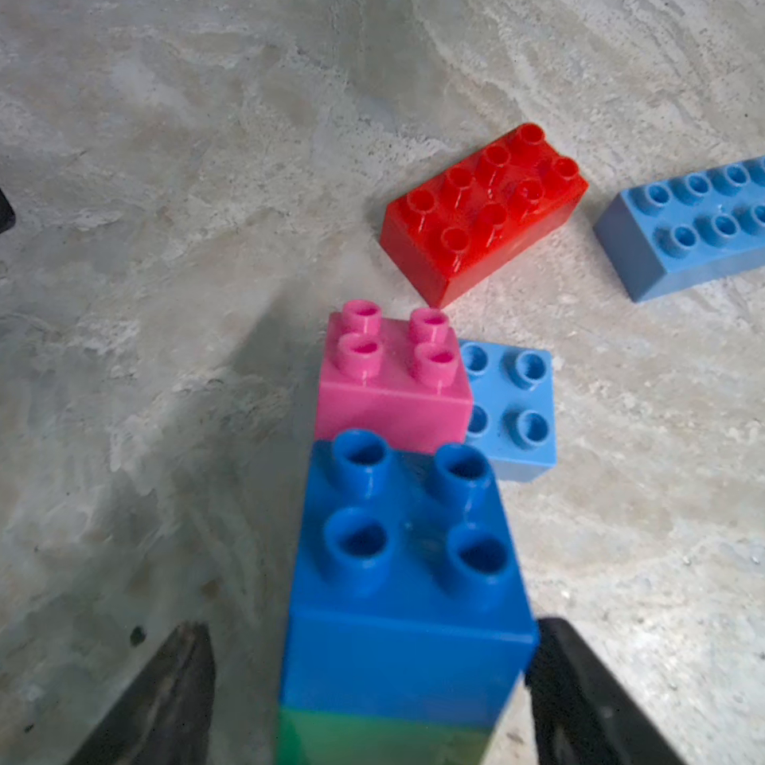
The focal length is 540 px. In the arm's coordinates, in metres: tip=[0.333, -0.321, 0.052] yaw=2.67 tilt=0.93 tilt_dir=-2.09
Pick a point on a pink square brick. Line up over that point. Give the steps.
Pink square brick: at (396, 388)
Spot straight below the gripper: (357, 637)
Offset right in the picture ≈ 0.005 m
Offset up in the picture ≈ 0.041 m
Picture right, in the arm's axes = (cos(yaw), sin(yaw)) = (cos(2.67), sin(2.67)) = (-0.891, 0.454)
Picture up, in the arm's axes = (-sin(yaw), cos(yaw)) = (-0.454, -0.891)
Move = offset right * picture right + offset up * picture up = 0.005 * (-0.891, 0.454) + 0.041 * (-0.454, -0.891) = (-0.023, -0.034) m
Target = tip + move = (0.333, -0.321) + (-0.023, -0.034) = (0.310, -0.355) m
Length of the move = sqrt((-0.023)^2 + (-0.034)^2) = 0.041 m
Already lined up (within 0.02 m)? 0.041 >= 0.02, so no
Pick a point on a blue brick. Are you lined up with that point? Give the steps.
Blue brick: at (704, 225)
Spot straight below the gripper: (357, 637)
Offset right in the picture ≈ 0.111 m
Offset up in the picture ≈ 0.110 m
Picture right, in the arm's axes = (cos(yaw), sin(yaw)) = (cos(2.67), sin(2.67)) = (-0.891, 0.454)
Picture up, in the arm's axes = (-sin(yaw), cos(yaw)) = (-0.454, -0.891)
Move = offset right * picture right + offset up * picture up = 0.111 * (-0.891, 0.454) + 0.110 * (-0.454, -0.891) = (-0.149, -0.048) m
Target = tip + move = (0.333, -0.321) + (-0.149, -0.048) = (0.184, -0.369) m
Length of the move = sqrt((-0.149)^2 + (-0.048)^2) = 0.157 m
Lined up (within 0.02 m)? 0.157 >= 0.02, so no
